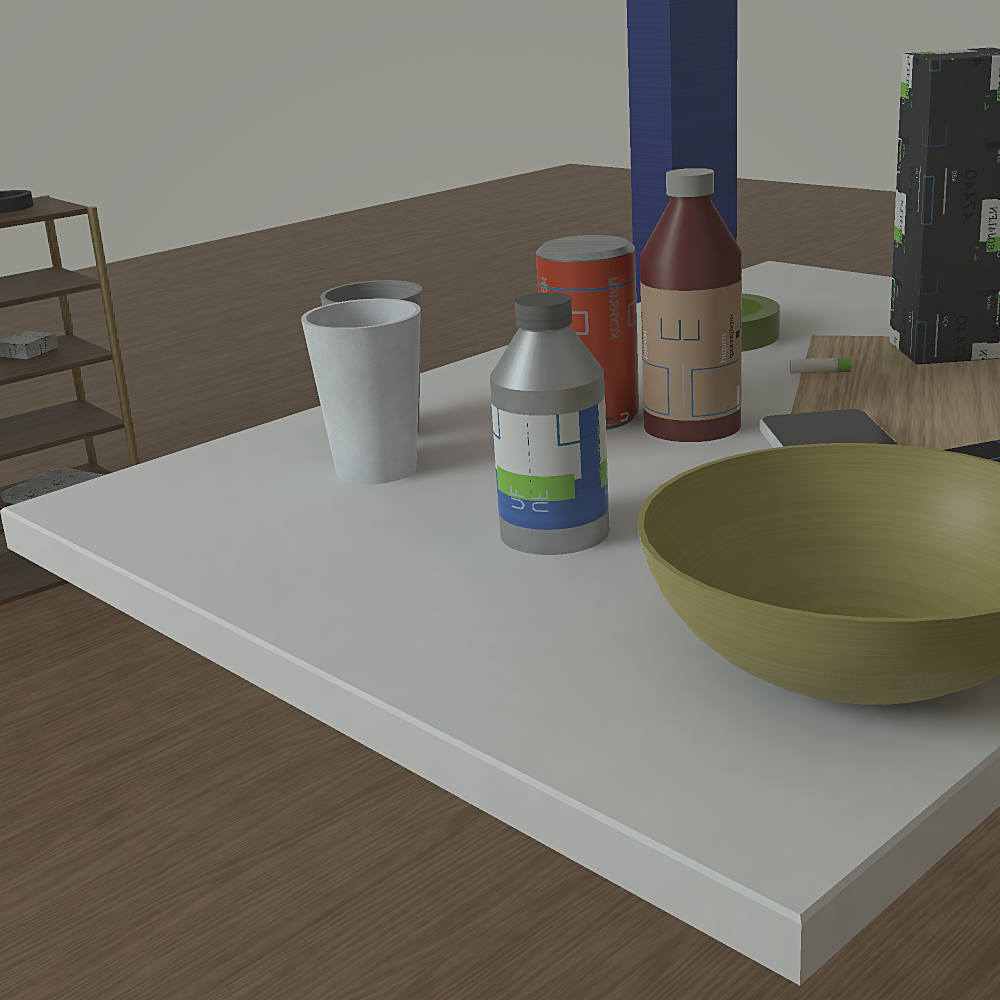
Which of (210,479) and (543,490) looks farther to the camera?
(210,479)

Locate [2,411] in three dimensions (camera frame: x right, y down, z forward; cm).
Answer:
(-131.6, -23.4, 367.4)

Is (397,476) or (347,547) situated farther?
(397,476)

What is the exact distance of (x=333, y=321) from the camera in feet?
2.913

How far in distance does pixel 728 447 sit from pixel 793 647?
0.369 m

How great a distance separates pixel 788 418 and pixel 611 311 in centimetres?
13.7

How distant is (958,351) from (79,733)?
151.8cm

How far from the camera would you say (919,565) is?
67.7 centimetres

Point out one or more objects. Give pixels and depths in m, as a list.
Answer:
- bottle [691,316]: 0.880 m
- box [948,208]: 0.995 m

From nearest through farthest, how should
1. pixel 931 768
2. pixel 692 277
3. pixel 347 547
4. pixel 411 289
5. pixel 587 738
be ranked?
pixel 931 768, pixel 587 738, pixel 347 547, pixel 692 277, pixel 411 289

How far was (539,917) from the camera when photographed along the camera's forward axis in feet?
5.382

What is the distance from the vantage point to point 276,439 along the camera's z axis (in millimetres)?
968

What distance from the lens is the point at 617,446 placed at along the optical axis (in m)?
0.913

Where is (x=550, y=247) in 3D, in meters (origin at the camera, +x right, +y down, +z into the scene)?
(0.033, -0.167, 0.921)

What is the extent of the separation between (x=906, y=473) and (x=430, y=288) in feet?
13.420

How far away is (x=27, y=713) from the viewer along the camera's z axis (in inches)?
85.31

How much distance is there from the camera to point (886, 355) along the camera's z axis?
1065 mm

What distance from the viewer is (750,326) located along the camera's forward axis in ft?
3.587
